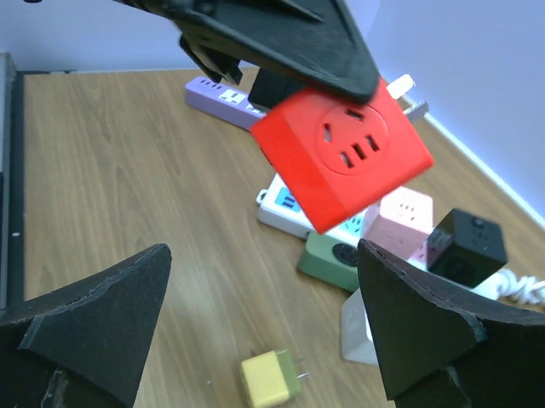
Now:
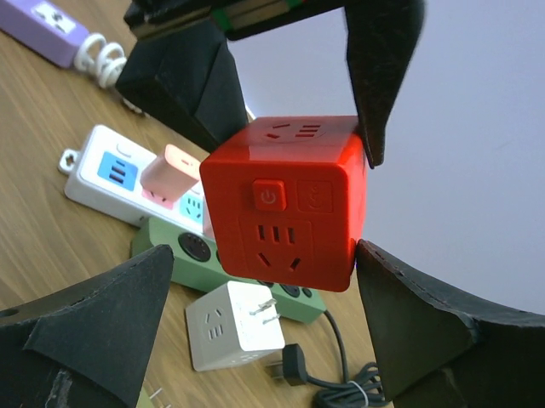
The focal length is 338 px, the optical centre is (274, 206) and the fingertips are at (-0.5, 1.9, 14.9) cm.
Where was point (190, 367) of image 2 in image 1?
[339, 354]
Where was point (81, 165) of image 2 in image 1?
[264, 198]
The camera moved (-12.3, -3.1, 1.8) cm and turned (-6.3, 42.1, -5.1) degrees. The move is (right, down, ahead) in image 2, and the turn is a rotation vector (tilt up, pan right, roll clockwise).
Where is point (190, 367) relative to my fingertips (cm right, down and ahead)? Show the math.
Match in image 1: (339, 354)
Lens distortion: small
Corrected for the turn = (339, 354) rotated by (6.3, -42.1, 5.1) degrees = (58, 323)
Disparity in x = 58 − 190 = -132 px
Pixels from centre = 58 − 274 = -216 px
Depth = (focal length × move right − pixels from centre × move ahead) ÷ disparity = (338 × (-12.3) − (-216) × 1.8) ÷ (-132) = (-4157.4 − (-388.8)) ÷ (-132) = -3768.6 ÷ (-132) = 28.6 cm
Right of the camera ≈ -7.2 cm
Down from the camera ≈ 13.8 cm
From the fingertips = (right, down, depth) − fingertips = (-7.2, 13.8, 28.6) − (-0.5, 1.9, 14.9) = (-6.7, 11.9, 13.7) cm
Between the fingers? no
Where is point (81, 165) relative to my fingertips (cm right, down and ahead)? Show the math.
Match in image 1: (264, 198)
Lens distortion: small
Corrected for the turn = (264, 198) rotated by (6.3, -42.1, 5.1) degrees = (-49, 132)
Disparity in x = -49 − 81 = -130 px
Pixels from centre = -49 − 274 = -323 px
Depth = (focal length × move right − pixels from centre × move ahead) ÷ disparity = (338 × (-12.3) − (-323) × 1.8) ÷ (-130) = (-4157.4 − (-581.4)) ÷ (-130) = -3576 ÷ (-130) = 27.5 cm
Right of the camera ≈ -15.9 cm
Down from the camera ≈ -3.4 cm
From the fingertips = (right, down, depth) − fingertips = (-15.9, -3.4, 27.5) − (-0.5, 1.9, 14.9) = (-15.4, -5.3, 12.6) cm
Between the fingers? no
